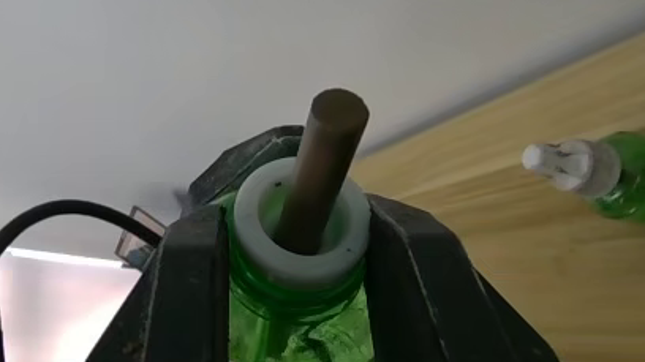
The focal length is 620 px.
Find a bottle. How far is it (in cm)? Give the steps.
Location: (636, 176)
Opposite edges: (603, 213), (615, 134)
Apparent span = √((615 - 603)² + (213 - 134)²) = 80 px
Real span ≈ 3.9 cm
Distance from the camera = focal length · real span / apparent span = 620 · 3.9 / 80 = 30.2 cm
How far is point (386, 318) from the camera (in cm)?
8.4
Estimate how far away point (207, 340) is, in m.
0.066
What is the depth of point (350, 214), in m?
0.093
